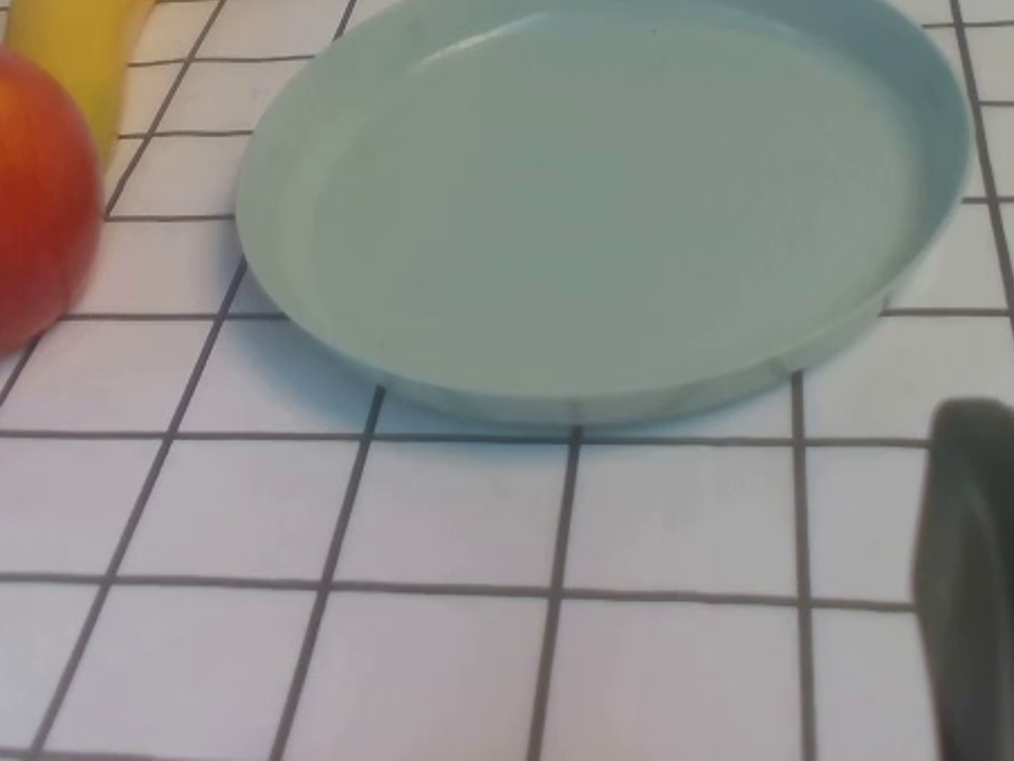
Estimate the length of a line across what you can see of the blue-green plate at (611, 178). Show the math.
Real size ≈ 18.6 cm
Edge pixels: (235, 201), (968, 172)
Size in pixels = sqrt((968 - 235)^2 + (201 - 172)^2) = 734 px
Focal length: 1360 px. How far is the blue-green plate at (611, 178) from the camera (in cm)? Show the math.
Depth = focal length * real size / size in pixels = 1360 * 18.6 / 734 = 34.5 cm
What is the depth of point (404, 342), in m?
0.33
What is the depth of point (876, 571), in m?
0.27
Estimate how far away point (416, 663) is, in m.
0.27
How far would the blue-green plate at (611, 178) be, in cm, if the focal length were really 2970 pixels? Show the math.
Depth = focal length * real size / size in pixels = 2970 * 18.6 / 734 = 75.3 cm
